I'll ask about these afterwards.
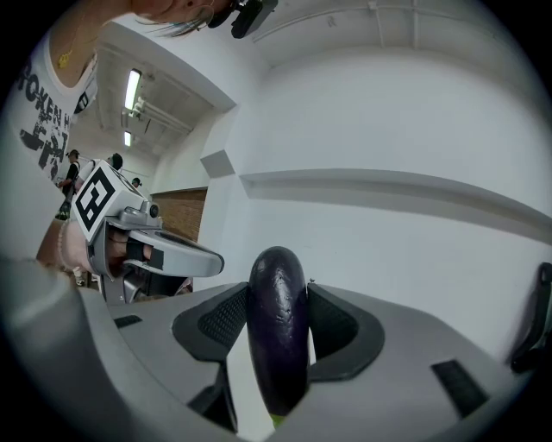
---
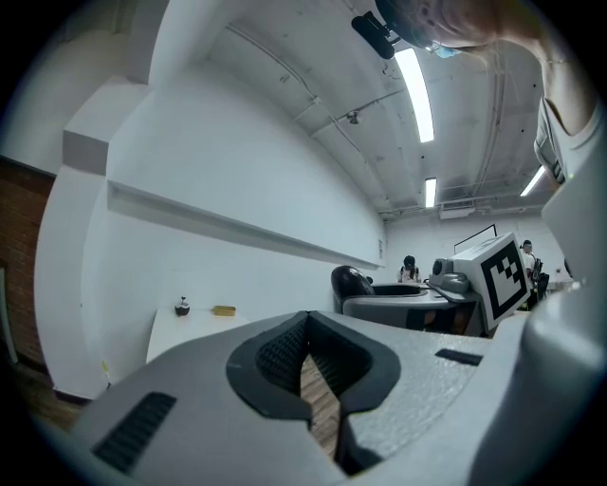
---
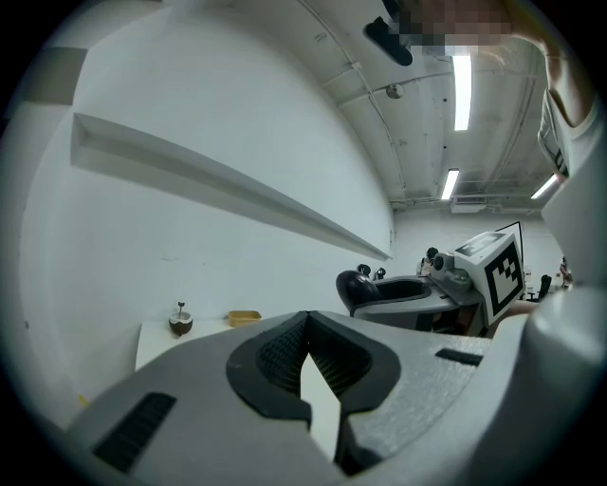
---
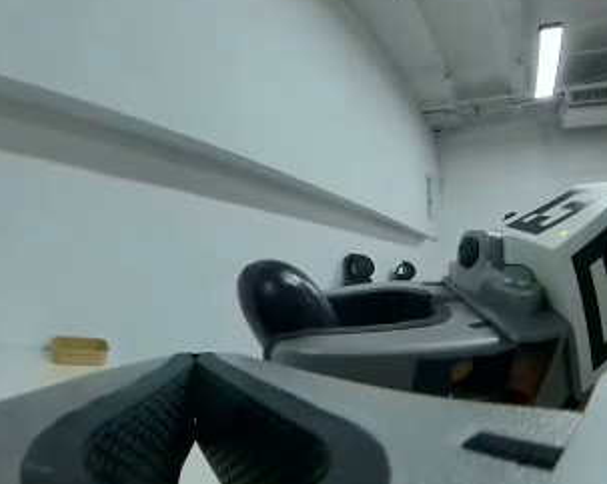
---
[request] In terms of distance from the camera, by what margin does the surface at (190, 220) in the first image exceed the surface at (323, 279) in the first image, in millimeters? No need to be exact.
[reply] 1069
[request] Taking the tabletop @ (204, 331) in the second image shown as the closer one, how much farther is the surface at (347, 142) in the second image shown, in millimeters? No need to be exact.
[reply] 1389
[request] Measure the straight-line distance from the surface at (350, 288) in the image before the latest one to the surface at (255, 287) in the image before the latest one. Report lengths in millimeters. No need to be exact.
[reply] 808
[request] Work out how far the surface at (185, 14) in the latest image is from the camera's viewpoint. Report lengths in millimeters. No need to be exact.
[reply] 866
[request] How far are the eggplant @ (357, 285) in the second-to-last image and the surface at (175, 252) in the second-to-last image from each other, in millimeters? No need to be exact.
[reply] 741
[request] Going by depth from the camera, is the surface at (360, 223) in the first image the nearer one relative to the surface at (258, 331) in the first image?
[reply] No
